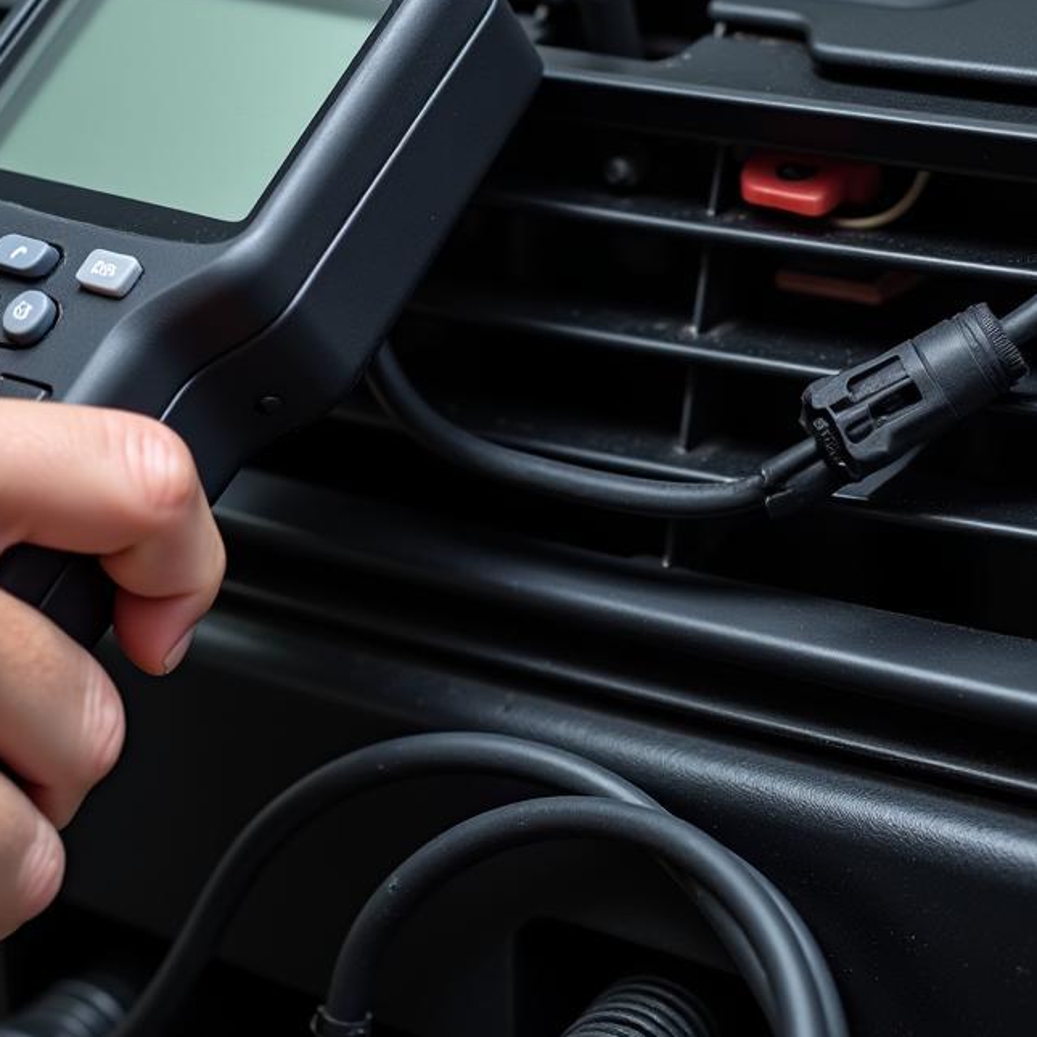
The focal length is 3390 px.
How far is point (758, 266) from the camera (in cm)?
83.5
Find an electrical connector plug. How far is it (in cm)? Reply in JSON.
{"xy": [910, 393], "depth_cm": 76.2}
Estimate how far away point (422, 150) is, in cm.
78.4
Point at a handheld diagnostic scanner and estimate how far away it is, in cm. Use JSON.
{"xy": [203, 168], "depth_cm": 80.3}
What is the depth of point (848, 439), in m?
0.763
